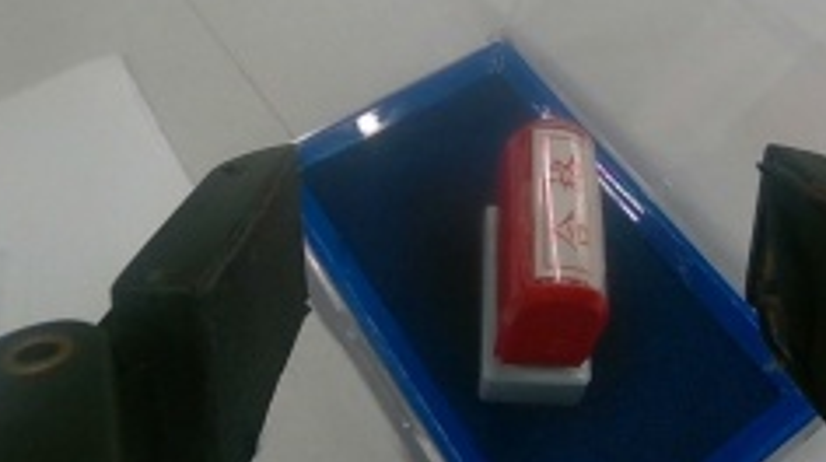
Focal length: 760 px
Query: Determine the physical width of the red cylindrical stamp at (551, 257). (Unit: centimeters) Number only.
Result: 2.1
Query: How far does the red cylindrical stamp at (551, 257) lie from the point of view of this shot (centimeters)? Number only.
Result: 14.2
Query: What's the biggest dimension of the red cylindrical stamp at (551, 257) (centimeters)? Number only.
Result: 5.1
